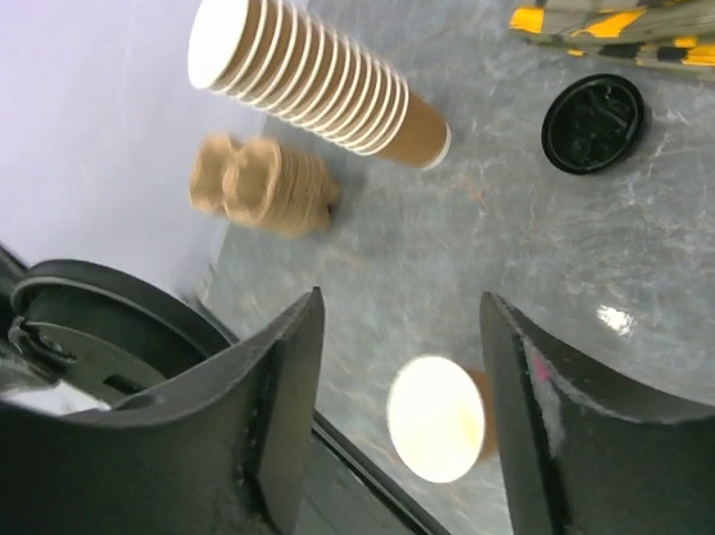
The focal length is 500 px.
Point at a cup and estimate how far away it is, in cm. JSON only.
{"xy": [440, 403], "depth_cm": 37.6}
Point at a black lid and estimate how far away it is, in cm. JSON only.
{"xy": [594, 121], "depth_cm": 43.8}
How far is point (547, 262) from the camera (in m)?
0.45
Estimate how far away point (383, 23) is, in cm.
69.1
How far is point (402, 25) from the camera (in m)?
0.66
